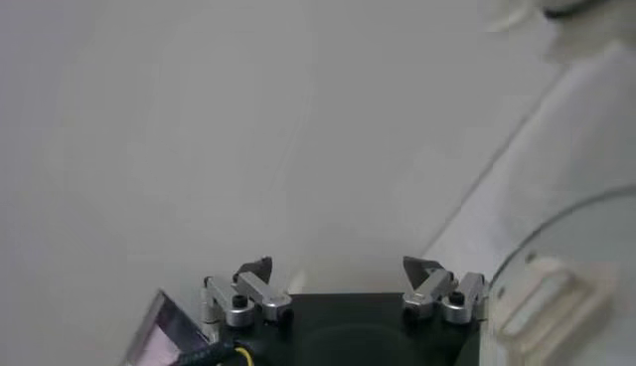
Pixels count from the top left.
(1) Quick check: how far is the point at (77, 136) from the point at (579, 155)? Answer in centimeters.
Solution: Around 92.0 cm.
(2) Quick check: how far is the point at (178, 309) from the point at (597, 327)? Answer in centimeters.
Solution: Around 80.1 cm.
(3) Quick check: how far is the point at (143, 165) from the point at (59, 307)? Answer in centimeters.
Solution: Around 48.7 cm.
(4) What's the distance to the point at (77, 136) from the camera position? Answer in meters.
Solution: Roughly 0.716 m from the viewpoint.
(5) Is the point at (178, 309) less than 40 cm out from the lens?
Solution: no
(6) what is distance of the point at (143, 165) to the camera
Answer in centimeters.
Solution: 71.7 cm from the camera.
